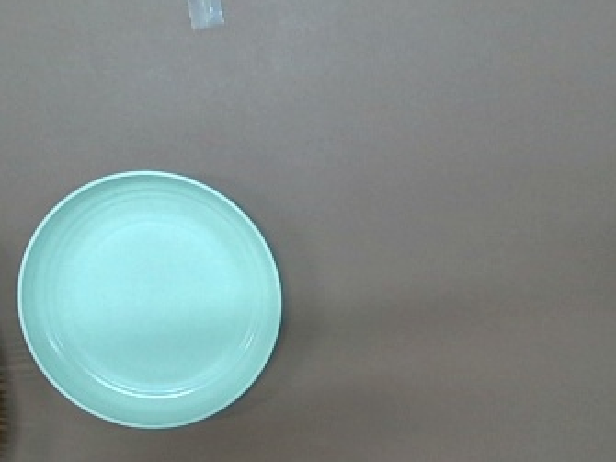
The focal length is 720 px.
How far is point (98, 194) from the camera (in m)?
0.529
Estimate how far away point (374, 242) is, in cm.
55.6
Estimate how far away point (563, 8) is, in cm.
52.5
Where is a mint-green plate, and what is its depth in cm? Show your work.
Position in the image: (148, 297)
Edge pixels: (19, 300), (280, 300)
Size in pixels = 280 - 19 = 261 px
Physical size ≈ 19.6 cm
Depth = focal length * physical size / size in pixels = 720 * 19.6 / 261 = 54.1 cm
